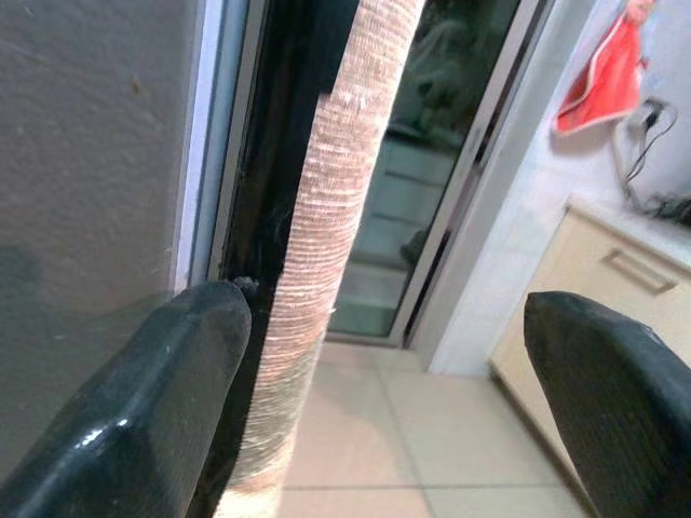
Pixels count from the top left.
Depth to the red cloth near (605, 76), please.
40.2 inches
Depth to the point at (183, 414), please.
2.7 inches
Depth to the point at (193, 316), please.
3.0 inches
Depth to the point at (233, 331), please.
3.7 inches
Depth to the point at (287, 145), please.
3.7 inches
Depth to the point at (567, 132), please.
42.9 inches
